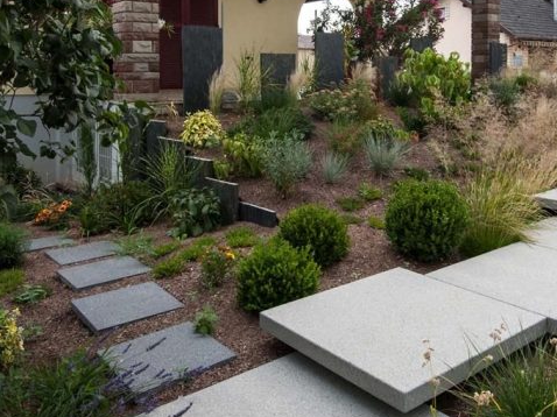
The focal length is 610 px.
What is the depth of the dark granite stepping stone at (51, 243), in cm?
488.3
